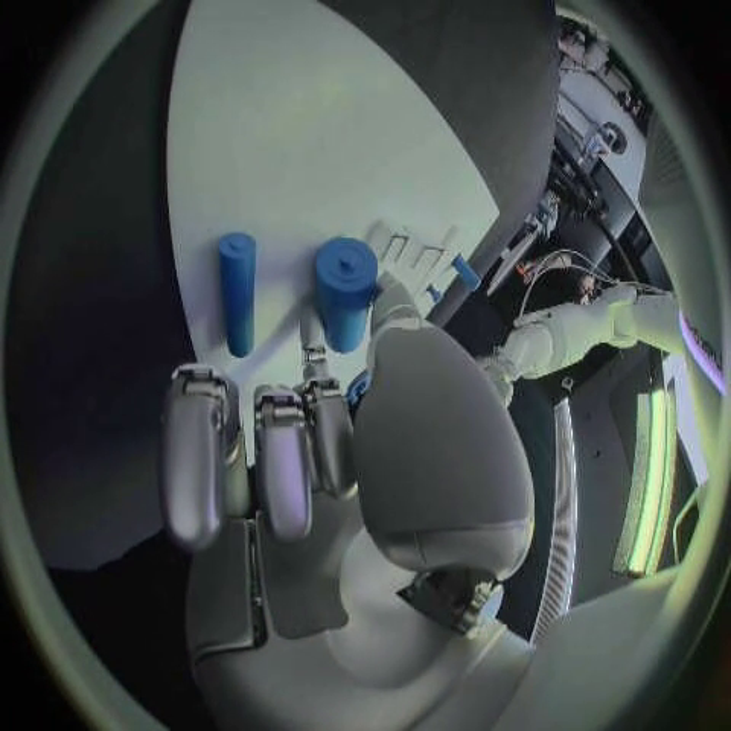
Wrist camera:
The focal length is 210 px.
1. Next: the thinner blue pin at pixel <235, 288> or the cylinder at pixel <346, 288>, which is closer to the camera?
thinner blue pin
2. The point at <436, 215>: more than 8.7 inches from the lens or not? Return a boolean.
false
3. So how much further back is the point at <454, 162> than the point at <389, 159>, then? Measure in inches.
1.1
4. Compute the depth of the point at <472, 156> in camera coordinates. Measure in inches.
4.7
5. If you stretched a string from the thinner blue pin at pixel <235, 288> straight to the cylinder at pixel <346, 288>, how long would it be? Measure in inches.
2.1
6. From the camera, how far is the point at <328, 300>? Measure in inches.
4.2
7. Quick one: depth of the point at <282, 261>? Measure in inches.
3.7
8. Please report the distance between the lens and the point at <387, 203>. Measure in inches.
4.3
